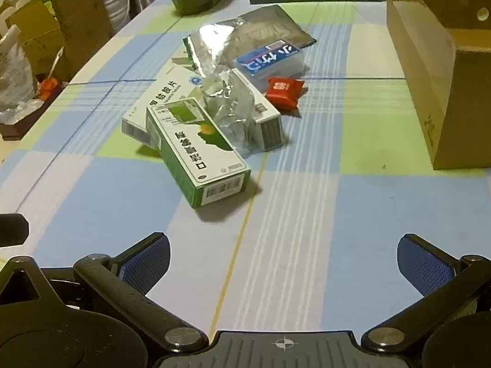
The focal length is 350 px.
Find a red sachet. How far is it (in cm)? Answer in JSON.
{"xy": [285, 91], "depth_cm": 40.6}
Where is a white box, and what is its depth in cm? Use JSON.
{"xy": [158, 110], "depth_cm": 32.6}
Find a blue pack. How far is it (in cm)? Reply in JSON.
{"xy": [269, 60], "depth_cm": 44.4}
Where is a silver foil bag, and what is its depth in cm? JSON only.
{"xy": [248, 34], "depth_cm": 47.3}
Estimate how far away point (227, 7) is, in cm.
69.4
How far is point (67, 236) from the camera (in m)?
0.30
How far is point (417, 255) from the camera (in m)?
0.11
